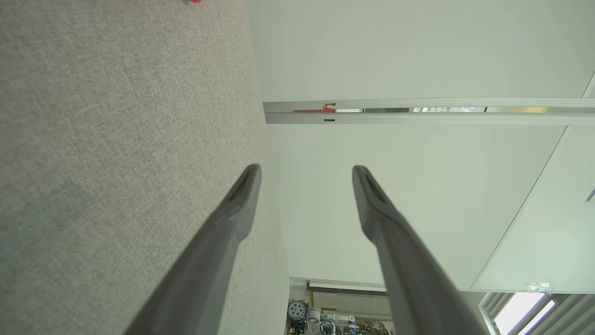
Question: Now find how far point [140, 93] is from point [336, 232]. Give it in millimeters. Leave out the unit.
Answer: 973

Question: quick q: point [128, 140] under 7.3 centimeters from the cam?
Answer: No

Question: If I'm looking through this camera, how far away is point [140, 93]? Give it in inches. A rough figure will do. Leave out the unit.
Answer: 6

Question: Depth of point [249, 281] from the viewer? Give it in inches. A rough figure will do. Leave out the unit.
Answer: 13

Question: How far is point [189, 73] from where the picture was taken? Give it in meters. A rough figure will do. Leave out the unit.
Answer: 0.19

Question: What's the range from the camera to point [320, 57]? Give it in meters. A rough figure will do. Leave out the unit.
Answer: 0.66

